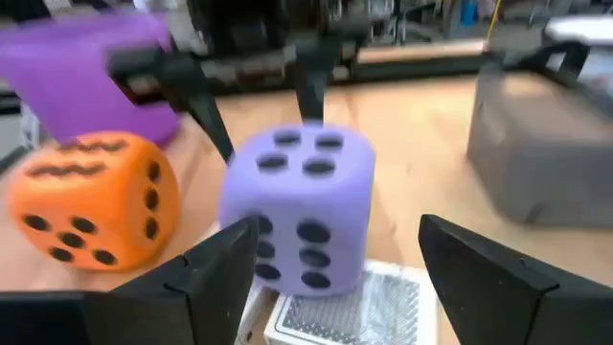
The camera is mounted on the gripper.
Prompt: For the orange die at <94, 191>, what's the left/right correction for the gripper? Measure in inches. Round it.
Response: left: 6 inches

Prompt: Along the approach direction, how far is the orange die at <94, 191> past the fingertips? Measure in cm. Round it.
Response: 8 centimetres

